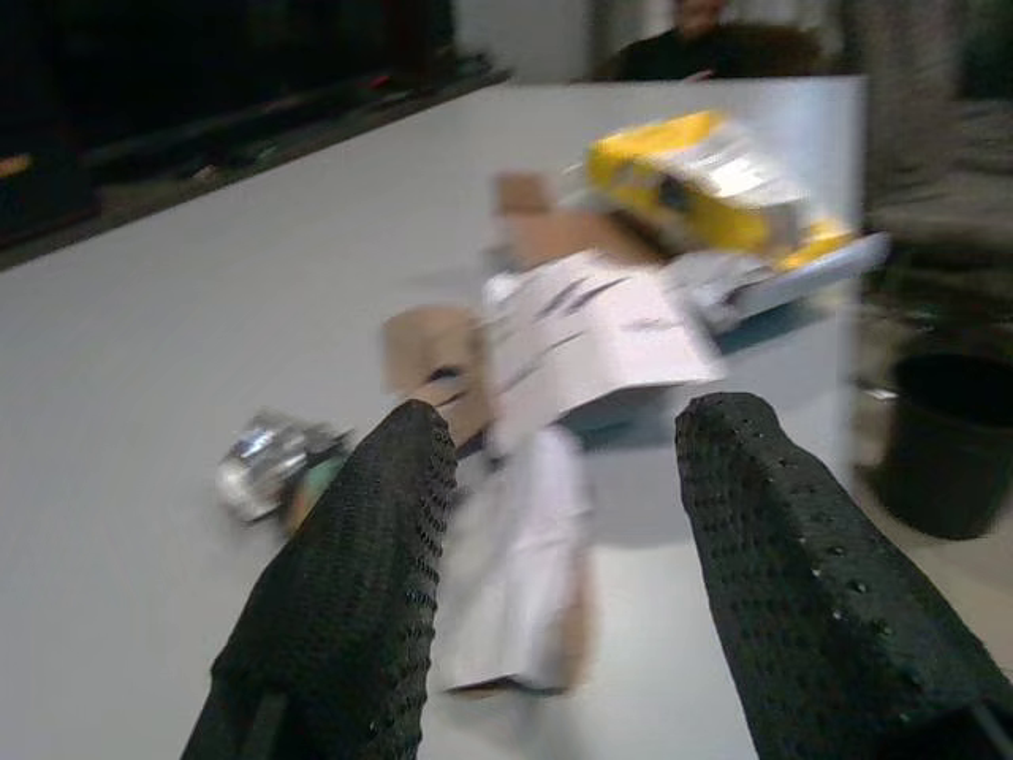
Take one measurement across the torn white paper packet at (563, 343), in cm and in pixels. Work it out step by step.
Actual span ~ 9.4 cm
Edges: (491, 369), (679, 302)
Span in the image = sqrt((679 - 491)**2 + (369 - 302)**2) = 200 px
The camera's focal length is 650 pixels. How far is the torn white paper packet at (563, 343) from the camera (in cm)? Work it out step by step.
Depth = focal length * actual span / span in the image = 650 * 9.4 / 200 = 30.6 cm
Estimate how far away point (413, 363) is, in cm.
36.2
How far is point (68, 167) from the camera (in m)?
0.97
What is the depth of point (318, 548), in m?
0.07
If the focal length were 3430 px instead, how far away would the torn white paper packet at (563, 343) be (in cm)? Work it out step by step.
Depth = focal length * actual span / span in the image = 3430 * 9.4 / 200 = 161.2 cm
